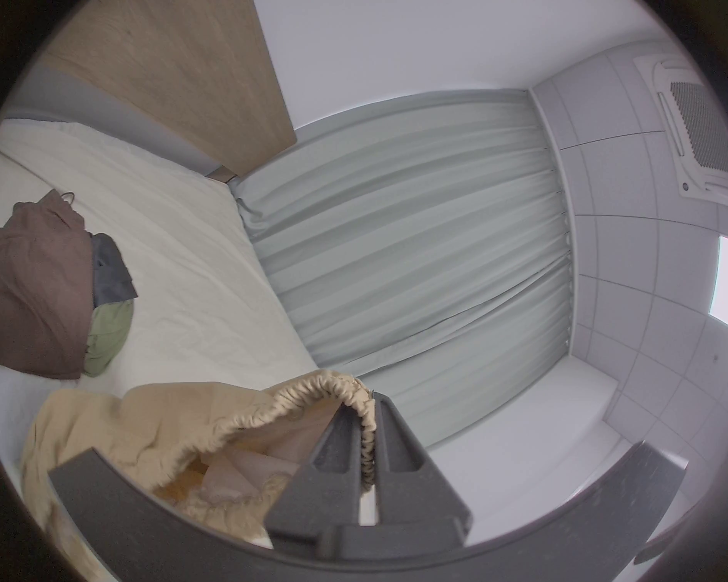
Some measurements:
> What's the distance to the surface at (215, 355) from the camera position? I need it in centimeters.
47.3 cm
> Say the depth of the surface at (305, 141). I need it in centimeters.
92.7 cm
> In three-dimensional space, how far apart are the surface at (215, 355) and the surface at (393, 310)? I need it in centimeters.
103.5 cm
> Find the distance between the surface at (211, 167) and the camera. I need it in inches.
30.8 in
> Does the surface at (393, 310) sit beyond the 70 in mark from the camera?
No
